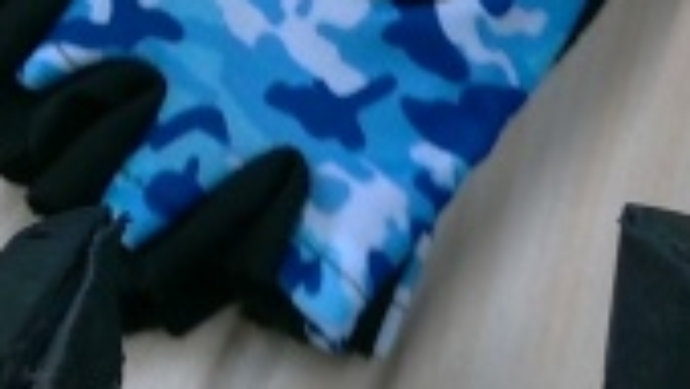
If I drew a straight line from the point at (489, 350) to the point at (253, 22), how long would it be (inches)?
2.4 inches.
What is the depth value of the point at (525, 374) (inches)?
5.2 inches.
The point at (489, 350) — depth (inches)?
5.2 inches.
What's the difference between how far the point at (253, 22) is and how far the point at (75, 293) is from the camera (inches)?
1.8 inches.
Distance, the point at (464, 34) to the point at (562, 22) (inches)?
0.5 inches.
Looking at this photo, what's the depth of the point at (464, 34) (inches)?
4.9 inches.
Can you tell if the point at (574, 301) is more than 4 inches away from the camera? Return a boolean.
True
